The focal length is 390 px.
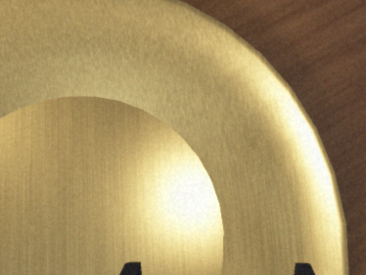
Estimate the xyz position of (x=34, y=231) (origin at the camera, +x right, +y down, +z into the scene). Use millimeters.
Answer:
(-63, 40, 178)

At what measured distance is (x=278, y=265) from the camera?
159 millimetres

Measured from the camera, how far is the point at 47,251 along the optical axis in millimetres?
176

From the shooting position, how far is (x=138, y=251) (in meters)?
0.173

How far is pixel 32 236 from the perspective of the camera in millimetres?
178

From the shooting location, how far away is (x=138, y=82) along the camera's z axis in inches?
7.04

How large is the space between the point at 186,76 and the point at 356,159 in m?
0.088

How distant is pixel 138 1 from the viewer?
0.558 feet

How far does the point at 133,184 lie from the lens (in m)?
0.177

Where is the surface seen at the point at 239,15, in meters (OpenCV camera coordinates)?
(0.028, -0.061, 0.187)

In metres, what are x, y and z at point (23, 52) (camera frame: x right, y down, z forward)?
(-0.071, -0.039, 0.181)

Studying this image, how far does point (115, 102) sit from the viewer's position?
0.182 metres

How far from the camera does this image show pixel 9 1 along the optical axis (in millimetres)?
175
